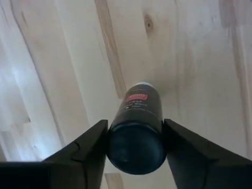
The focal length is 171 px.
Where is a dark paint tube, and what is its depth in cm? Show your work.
Pixel: (137, 126)
Opposite edges: (109, 132), (161, 126)
Span in pixels = √((161 - 109)² + (132 - 126)²) = 52 px
Physical span ≈ 2.7 cm
Distance from the camera = focal length · physical span / span in pixels = 171 · 2.7 / 52 = 8.9 cm
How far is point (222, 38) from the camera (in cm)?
14.7
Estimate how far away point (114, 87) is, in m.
0.186
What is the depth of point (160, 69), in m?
0.168
